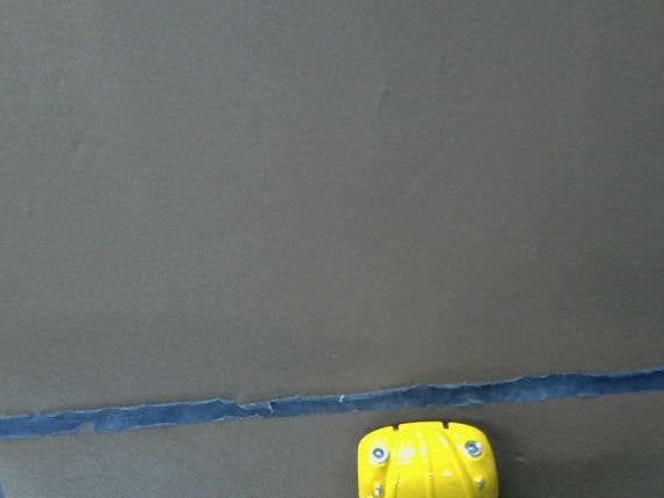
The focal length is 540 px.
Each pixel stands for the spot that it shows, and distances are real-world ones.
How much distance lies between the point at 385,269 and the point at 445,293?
2.3 centimetres

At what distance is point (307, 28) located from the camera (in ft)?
0.562

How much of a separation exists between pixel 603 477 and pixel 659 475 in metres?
0.021

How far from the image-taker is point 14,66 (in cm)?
17.6

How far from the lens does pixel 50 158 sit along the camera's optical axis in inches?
7.14

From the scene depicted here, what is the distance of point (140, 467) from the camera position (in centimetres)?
20.3

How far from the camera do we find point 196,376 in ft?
0.641

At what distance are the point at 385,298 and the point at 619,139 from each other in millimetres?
92

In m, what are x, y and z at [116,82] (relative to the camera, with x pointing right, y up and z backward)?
(-0.070, 0.054, -0.176)

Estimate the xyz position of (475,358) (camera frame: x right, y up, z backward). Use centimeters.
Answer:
(5.1, -3.9, -19.1)

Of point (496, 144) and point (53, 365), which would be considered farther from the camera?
point (53, 365)

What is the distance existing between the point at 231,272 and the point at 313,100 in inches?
2.54

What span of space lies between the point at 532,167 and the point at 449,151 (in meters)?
0.028

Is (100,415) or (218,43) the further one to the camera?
(100,415)

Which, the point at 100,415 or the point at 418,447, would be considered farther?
the point at 100,415

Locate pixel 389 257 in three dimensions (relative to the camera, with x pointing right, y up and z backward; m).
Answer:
(0.020, -0.003, -0.185)

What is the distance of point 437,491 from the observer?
172 millimetres

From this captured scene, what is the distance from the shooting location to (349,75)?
17.4cm

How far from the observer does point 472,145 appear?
6.95 inches

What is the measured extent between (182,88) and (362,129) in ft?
0.195

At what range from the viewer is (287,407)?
196 mm
